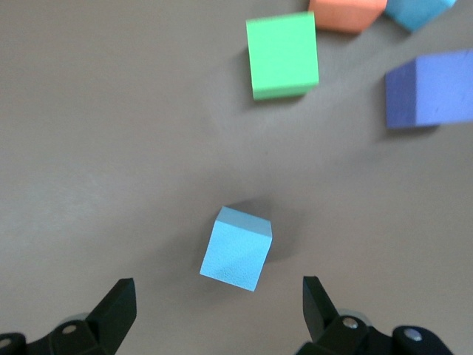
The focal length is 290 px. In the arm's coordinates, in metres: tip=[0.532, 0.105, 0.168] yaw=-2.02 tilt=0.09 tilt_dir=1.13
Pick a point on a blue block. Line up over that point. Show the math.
Blue block: pixel (242, 236)
Spot straight below the gripper: (236, 226)
Offset right in the image ≈ 0.006 m
Offset up in the image ≈ -0.009 m
Image right, in the arm's axes = (cos(yaw), sin(yaw)) = (cos(-2.02), sin(-2.02)) = (-0.434, -0.901)
Image up, in the arm's axes = (-sin(yaw), cos(yaw)) = (0.901, -0.434)
Move = offset right · image right + offset up · image up = 0.006 · (-0.434, -0.901) + (-0.009) · (0.901, -0.434) = (-0.011, -0.002) m
New position = tip + move = (0.532, 0.105) + (-0.011, -0.002) = (0.521, 0.103) m
Length of the move = √((-0.011)² + (-0.002)²) = 0.011 m
Lined up before the move (within 0.02 m)? 0.011 < 0.02, so yes
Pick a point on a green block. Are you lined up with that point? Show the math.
Green block: pixel (281, 41)
Spot straight below the gripper: (236, 226)
Offset right in the image ≈ 0.043 m
Offset up in the image ≈ 0.171 m
Image right, in the arm's axes = (cos(yaw), sin(yaw)) = (cos(-2.02), sin(-2.02)) = (-0.434, -0.901)
Image up, in the arm's axes = (-sin(yaw), cos(yaw)) = (0.901, -0.434)
Move = offset right · image right + offset up · image up = 0.043 · (-0.434, -0.901) + 0.171 · (0.901, -0.434) = (0.135, -0.113) m
New position = tip + move = (0.532, 0.105) + (0.135, -0.113) = (0.667, -0.008) m
Length of the move = √(0.135² + (-0.113)²) = 0.176 m
Lined up (within 0.02 m)? 0.176 ≥ 0.02, so no
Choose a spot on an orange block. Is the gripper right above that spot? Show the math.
Orange block: pixel (352, 16)
Spot straight below the gripper: (236, 226)
Offset right in the image ≈ 0.112 m
Offset up in the image ≈ 0.199 m
Image right, in the arm's axes = (cos(yaw), sin(yaw)) = (cos(-2.02), sin(-2.02)) = (-0.434, -0.901)
Image up, in the arm's axes = (-sin(yaw), cos(yaw)) = (0.901, -0.434)
Move = offset right · image right + offset up · image up = 0.112 · (-0.434, -0.901) + 0.199 · (0.901, -0.434) = (0.131, -0.187) m
New position = tip + move = (0.532, 0.105) + (0.131, -0.187) = (0.663, -0.082) m
Length of the move = √(0.131² + (-0.187)²) = 0.228 m
Lined up (within 0.02 m)? 0.228 ≥ 0.02, so no
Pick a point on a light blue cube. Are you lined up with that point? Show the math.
Light blue cube: pixel (412, 14)
Spot straight below the gripper: (236, 226)
Offset right in the image ≈ 0.173 m
Offset up in the image ≈ 0.203 m
Image right, in the arm's axes = (cos(yaw), sin(yaw)) = (cos(-2.02), sin(-2.02)) = (-0.434, -0.901)
Image up, in the arm's axes = (-sin(yaw), cos(yaw)) = (0.901, -0.434)
Move = offset right · image right + offset up · image up = 0.173 · (-0.434, -0.901) + 0.203 · (0.901, -0.434) = (0.108, -0.244) m
New position = tip + move = (0.532, 0.105) + (0.108, -0.244) = (0.640, -0.139) m
Length of the move = √(0.108² + (-0.244)²) = 0.267 m
Lined up (within 0.02 m)? 0.267 ≥ 0.02, so no
